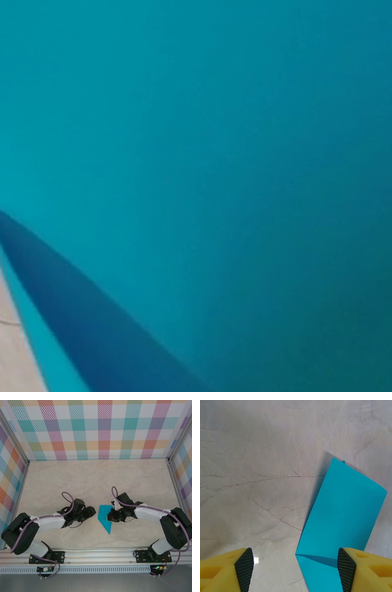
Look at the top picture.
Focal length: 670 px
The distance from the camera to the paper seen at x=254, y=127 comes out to 10 centimetres.
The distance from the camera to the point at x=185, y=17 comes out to 11 centimetres.
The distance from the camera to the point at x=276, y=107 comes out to 10 centimetres.
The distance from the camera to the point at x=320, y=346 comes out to 10 centimetres.
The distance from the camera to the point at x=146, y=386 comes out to 12 centimetres.
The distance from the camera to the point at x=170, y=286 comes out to 12 centimetres.
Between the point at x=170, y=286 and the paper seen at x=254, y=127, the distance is 3 centimetres.
